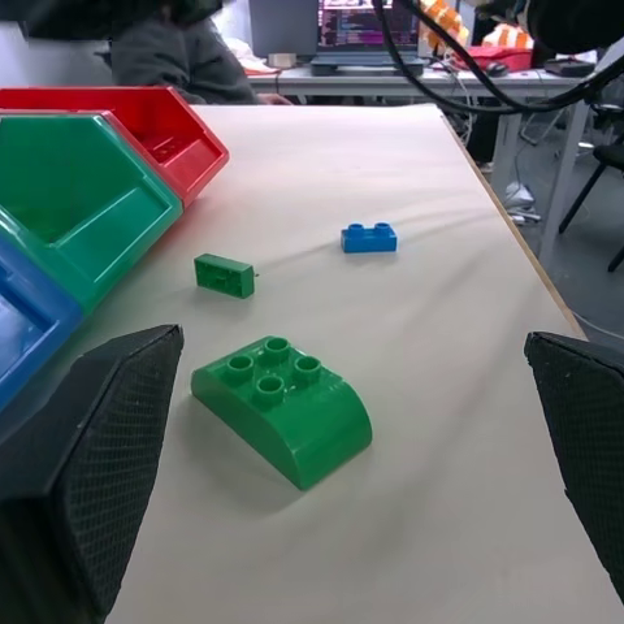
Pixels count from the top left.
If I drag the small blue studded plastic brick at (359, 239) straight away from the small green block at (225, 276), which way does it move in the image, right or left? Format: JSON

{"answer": "right"}

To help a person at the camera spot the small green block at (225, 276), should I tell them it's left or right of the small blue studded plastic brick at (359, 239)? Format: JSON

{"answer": "left"}

